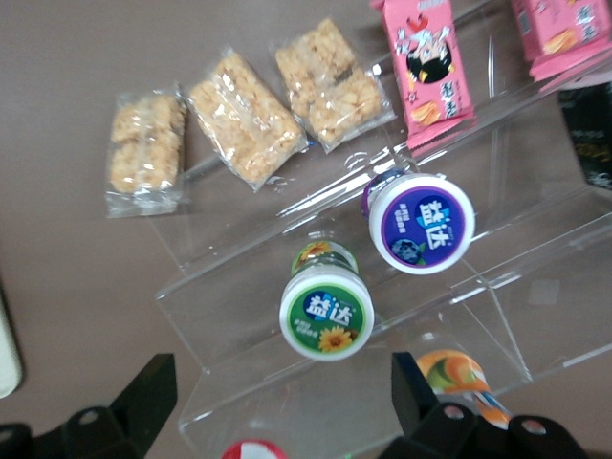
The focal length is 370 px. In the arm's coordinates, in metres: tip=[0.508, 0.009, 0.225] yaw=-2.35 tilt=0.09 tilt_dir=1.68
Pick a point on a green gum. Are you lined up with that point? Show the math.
Green gum: at (326, 314)
Spot straight below the gripper: (299, 303)
Offset right in the picture ≈ 0.016 m
Offset up in the picture ≈ -0.007 m
Picture right, in the arm's axes = (cos(yaw), sin(yaw)) = (cos(-2.35), sin(-2.35)) = (-0.703, -0.711)
Picture up, in the arm's axes = (-sin(yaw), cos(yaw)) = (0.711, -0.703)
Move = offset right · picture right + offset up · picture up = 0.016 · (-0.703, -0.711) + (-0.007) · (0.711, -0.703) = (-0.016, -0.006) m
Goal = tip + move = (0.508, 0.009) + (-0.016, -0.006) = (0.492, 0.003) m
Length of the move = √((-0.016)² + (-0.006)²) = 0.017 m
Lined up (within 0.02 m)? 0.017 < 0.02, so yes
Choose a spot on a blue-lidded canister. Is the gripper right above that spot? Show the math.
Blue-lidded canister: at (421, 223)
Spot straight below the gripper: (299, 303)
Offset right in the picture ≈ 0.066 m
Offset up in the picture ≈ 0.046 m
Picture right, in the arm's axes = (cos(yaw), sin(yaw)) = (cos(-2.35), sin(-2.35)) = (-0.703, -0.711)
Picture up, in the arm's axes = (-sin(yaw), cos(yaw)) = (0.711, -0.703)
Move = offset right · picture right + offset up · picture up = 0.066 · (-0.703, -0.711) + 0.046 · (0.711, -0.703) = (-0.014, -0.079) m
Goal = tip + move = (0.508, 0.009) + (-0.014, -0.079) = (0.494, -0.070) m
Length of the move = √((-0.014)² + (-0.079)²) = 0.080 m
Lined up (within 0.02 m)? 0.080 ≥ 0.02, so no
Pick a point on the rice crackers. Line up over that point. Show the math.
Rice crackers: at (247, 117)
Spot straight below the gripper: (299, 303)
Offset right in the picture ≈ -0.055 m
Offset up in the picture ≈ 0.116 m
Picture right, in the arm's axes = (cos(yaw), sin(yaw)) = (cos(-2.35), sin(-2.35)) = (-0.703, -0.711)
Picture up, in the arm's axes = (-sin(yaw), cos(yaw)) = (0.711, -0.703)
Move = offset right · picture right + offset up · picture up = -0.055 · (-0.703, -0.711) + 0.116 · (0.711, -0.703) = (0.121, -0.042) m
Goal = tip + move = (0.508, 0.009) + (0.121, -0.042) = (0.629, -0.033) m
Length of the move = √(0.121² + (-0.042)²) = 0.128 m
Lined up before moving (within 0.02 m)? 0.128 ≥ 0.02, so no
